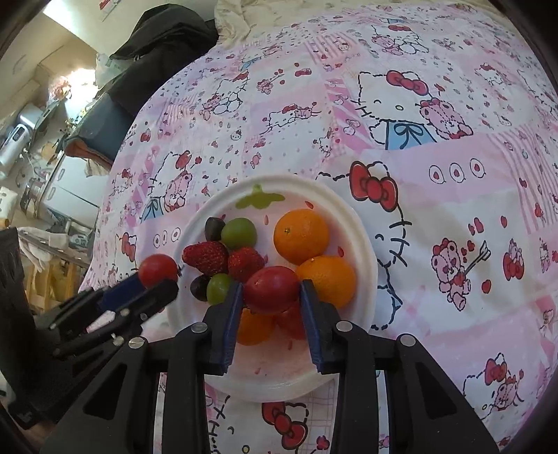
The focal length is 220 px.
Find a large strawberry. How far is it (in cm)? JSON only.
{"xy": [208, 256], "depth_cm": 19.1}
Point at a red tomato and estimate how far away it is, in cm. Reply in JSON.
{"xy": [159, 267], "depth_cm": 15.1}
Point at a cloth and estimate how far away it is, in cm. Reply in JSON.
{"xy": [384, 63], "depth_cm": 18.6}
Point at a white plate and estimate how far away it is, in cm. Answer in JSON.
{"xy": [272, 371], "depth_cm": 14.8}
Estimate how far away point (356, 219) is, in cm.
14.6
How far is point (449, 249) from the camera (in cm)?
11.4
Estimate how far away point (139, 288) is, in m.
0.151
